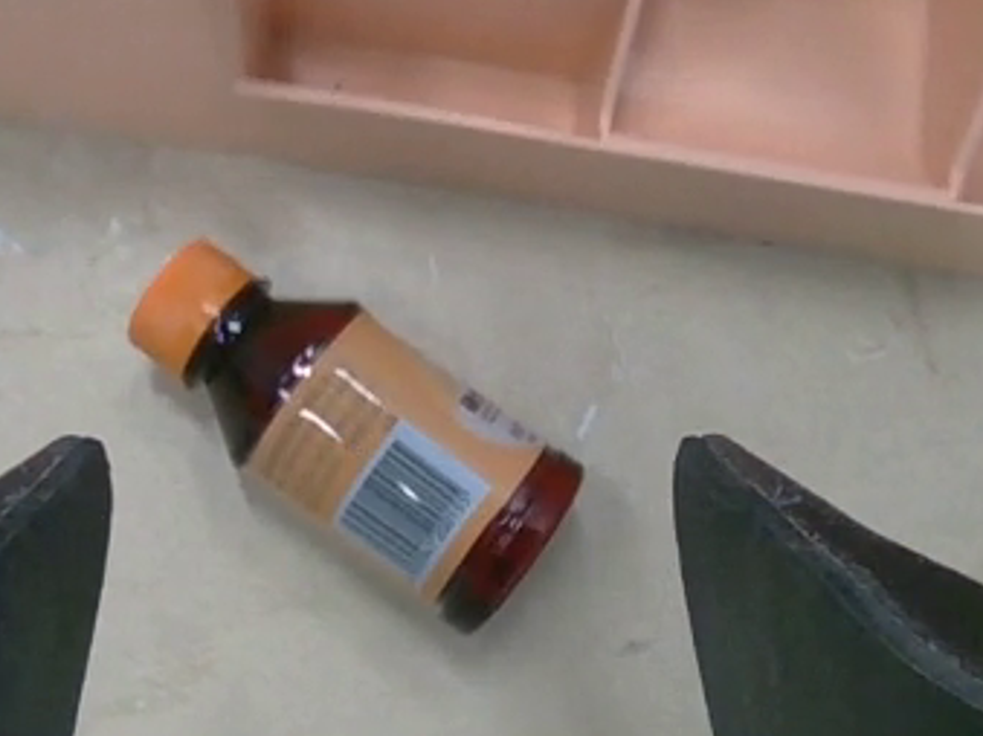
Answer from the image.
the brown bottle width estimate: 3.9 centimetres
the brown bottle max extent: 9.7 centimetres
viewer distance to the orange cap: 26.7 centimetres
